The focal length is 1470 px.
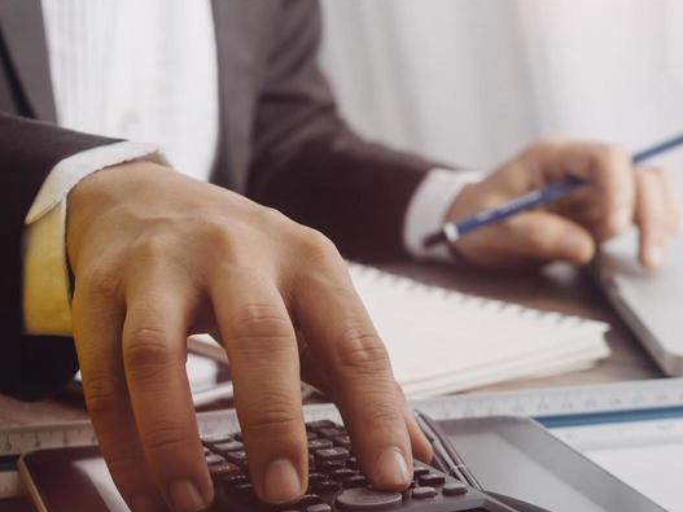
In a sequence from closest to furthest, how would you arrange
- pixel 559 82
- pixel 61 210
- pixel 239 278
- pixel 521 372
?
pixel 239 278
pixel 61 210
pixel 521 372
pixel 559 82

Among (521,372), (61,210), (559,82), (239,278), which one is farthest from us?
(559,82)

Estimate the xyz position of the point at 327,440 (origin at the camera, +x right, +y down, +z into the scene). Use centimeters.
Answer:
(-1, 7, 59)

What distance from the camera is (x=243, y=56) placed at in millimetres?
1417

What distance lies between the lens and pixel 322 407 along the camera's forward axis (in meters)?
0.72

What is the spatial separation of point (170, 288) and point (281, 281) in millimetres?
43

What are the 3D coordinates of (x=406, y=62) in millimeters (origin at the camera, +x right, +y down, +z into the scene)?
(88, -261, 1998)

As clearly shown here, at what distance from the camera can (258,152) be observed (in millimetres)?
1540

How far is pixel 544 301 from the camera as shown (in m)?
1.08

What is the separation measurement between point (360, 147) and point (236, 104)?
13 cm

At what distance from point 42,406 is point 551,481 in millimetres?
290

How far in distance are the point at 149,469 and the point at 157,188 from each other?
0.16 m

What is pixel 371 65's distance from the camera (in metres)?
2.07

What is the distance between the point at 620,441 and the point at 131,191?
28cm

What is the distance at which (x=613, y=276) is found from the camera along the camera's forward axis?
1081 mm

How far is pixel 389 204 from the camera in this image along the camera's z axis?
1336mm

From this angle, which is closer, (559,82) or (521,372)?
(521,372)

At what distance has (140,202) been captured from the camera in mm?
622

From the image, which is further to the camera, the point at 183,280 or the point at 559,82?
the point at 559,82

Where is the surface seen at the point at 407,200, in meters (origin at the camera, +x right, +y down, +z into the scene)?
(0.06, -0.05, 1.32)

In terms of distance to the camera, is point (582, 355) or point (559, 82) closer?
point (582, 355)

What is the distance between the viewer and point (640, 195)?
1.14 meters

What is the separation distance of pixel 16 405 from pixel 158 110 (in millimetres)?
688
